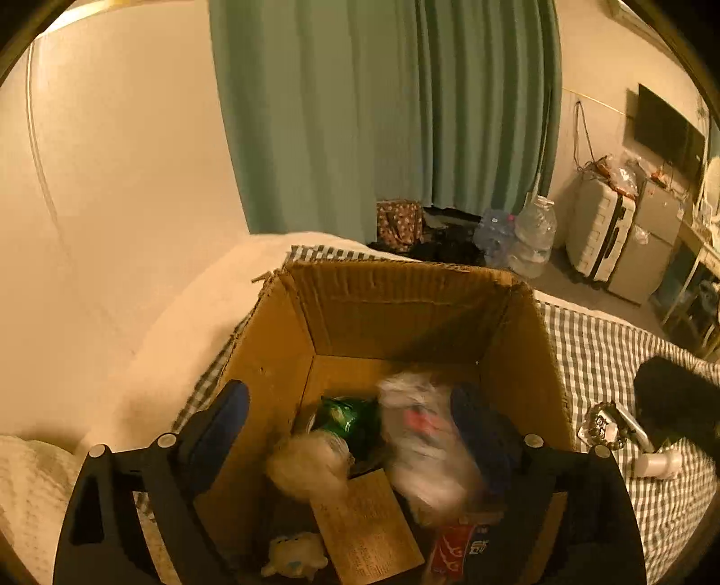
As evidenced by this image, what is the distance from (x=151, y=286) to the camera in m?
0.367

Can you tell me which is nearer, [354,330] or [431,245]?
[354,330]

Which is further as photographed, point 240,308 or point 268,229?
point 268,229

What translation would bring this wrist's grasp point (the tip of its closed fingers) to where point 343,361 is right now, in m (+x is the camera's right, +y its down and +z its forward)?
(-0.006, 0.029, 0.198)

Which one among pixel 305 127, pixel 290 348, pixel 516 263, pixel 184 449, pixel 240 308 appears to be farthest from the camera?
pixel 516 263

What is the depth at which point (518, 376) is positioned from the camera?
189 millimetres

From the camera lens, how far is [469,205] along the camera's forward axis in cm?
174.2

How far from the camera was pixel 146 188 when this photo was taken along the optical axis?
0.988 feet

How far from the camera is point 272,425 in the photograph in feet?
0.768

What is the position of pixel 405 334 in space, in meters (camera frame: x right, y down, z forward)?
(0.059, 0.027, 0.286)

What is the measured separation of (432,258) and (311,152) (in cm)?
85.7

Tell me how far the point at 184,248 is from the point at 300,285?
0.943ft

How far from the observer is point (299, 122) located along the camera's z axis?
0.608 metres

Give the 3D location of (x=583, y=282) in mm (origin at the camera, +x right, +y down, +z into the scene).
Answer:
(1415, -154, 1225)

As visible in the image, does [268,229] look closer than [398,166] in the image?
Yes

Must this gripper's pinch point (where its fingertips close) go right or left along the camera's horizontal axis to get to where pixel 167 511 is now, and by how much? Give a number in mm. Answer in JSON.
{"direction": "left", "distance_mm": 41}

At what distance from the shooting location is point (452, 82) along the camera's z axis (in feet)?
3.966

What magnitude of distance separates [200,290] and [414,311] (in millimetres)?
365

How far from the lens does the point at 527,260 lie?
1.223 meters

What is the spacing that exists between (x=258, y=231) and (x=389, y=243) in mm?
862

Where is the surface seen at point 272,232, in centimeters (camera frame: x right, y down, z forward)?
(-21.1, -20.7, 72.5)

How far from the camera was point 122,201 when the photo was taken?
272mm

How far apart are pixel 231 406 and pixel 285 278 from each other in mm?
170

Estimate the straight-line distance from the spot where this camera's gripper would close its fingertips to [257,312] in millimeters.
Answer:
113

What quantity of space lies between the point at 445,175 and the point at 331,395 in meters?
1.822

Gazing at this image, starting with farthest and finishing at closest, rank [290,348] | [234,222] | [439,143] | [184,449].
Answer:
[439,143]
[234,222]
[290,348]
[184,449]

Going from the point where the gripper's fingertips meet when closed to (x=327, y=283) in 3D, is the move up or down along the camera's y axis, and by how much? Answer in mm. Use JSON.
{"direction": "up", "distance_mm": 58}
